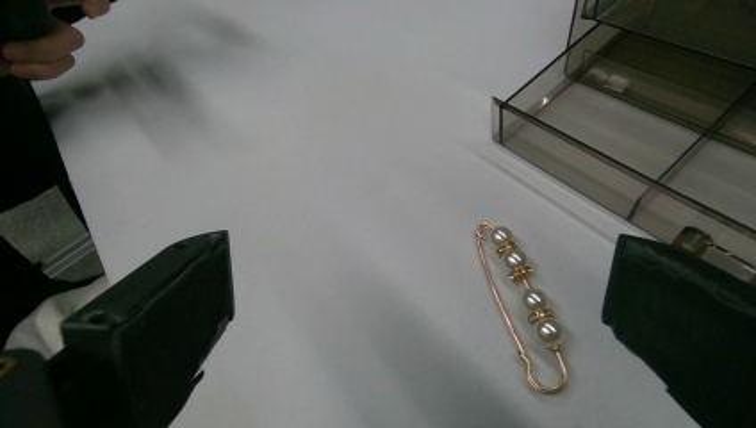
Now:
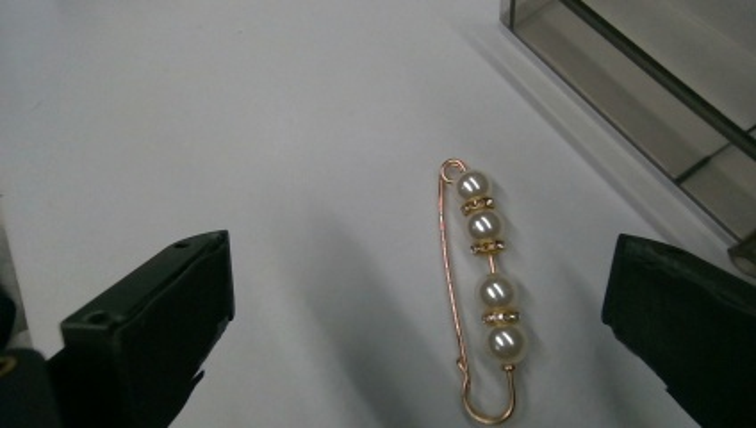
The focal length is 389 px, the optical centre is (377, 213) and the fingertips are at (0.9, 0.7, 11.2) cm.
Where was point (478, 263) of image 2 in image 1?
[517, 287]
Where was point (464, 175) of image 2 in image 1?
[493, 230]
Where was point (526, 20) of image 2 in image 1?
[510, 137]
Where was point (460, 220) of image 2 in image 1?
[497, 262]
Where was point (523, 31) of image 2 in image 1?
[509, 144]
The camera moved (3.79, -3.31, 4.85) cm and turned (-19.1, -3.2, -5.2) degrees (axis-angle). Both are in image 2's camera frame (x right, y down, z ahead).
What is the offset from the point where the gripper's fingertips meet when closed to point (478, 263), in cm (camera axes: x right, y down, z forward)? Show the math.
In image 1: (517, 287)
Lens distortion: small
With the camera's turn undone = (517, 287) rotated by (19.1, 3.2, 5.2) degrees = (539, 170)
Shift in y = 170 − 263 = -93 px
Pixels from centre = 170 − 213 = -43 px
Depth = (focal length × move down − pixels from centre × move ahead) / shift = (389 × (-3.31) − (-43) × 4.85) / (-93) = (-1287.59 − (-208.55)) / (-93) = -1079.04 / (-93) = 11.6 cm
Right of the camera = (x − centre x) × depth / focal length = (478 − 377) × 11.6 / 389 = 3.0 cm
Down from the camera = (y − centre y) × depth / focal length = (263 − 213) × 11.6 / 389 = 1.5 cm
From the fingertips = (right, down, depth) − fingertips = (3.0, 1.5, 11.6) − (0.9, 0.7, 11.2) = (2.1, 0.8, 0.4) cm
Would closing now pinch that exact spot? maybe
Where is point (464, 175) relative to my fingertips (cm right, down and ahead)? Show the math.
In image 1: (493, 230)
Lens distortion: small
With the camera's turn undone = (493, 230) rotated by (19.1, 3.2, 5.2) degrees = (526, 109)
Shift in y = 109 − 175 = -66 px
Pixels from centre = 109 − 213 = -104 px
Depth = (focal length × move down − pixels from centre × move ahead) / shift = (389 × (-3.31) − (-104) × 4.85) / (-66) = (-1287.59 − (-504.4)) / (-66) = -783.19 / (-66) = 11.9 cm
Right of the camera = (x − centre x) × depth / focal length = (464 − 377) × 11.9 / 389 = 2.7 cm
Down from the camera = (y − centre y) × depth / focal length = (175 − 213) × 11.9 / 389 = -1.2 cm
From the fingertips = (right, down, depth) − fingertips = (2.7, -1.2, 11.9) − (0.9, 0.7, 11.2) = (1.8, -1.9, 0.7) cm
Would closing now pinch that exact spot? maybe
